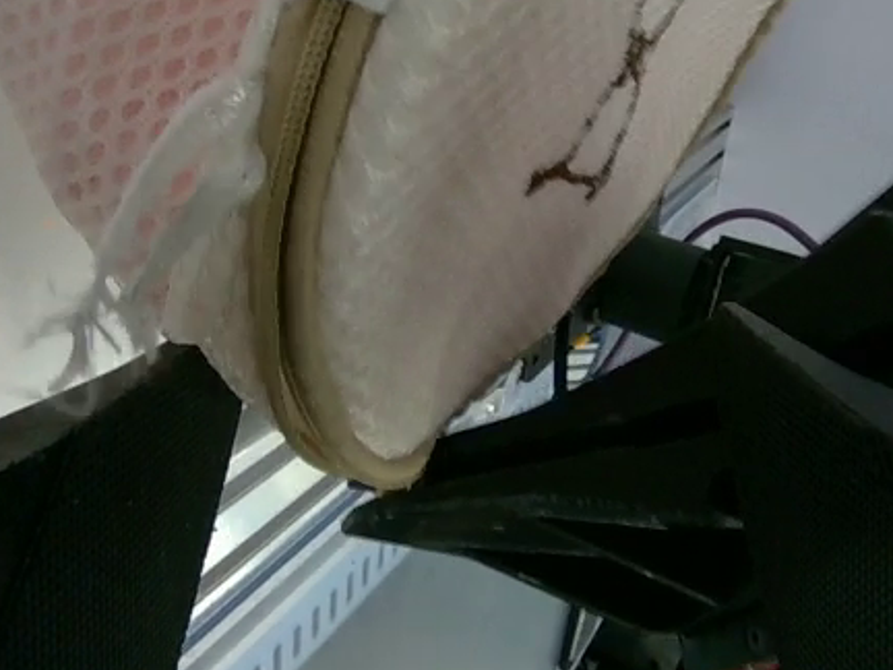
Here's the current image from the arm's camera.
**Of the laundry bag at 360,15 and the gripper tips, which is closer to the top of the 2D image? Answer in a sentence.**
The laundry bag at 360,15 is nearer the top of the 2D image than the gripper tips.

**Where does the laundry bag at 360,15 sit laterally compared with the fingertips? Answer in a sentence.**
In the left-right direction, the laundry bag at 360,15 is displaced from the claw by 1 centimetre left.

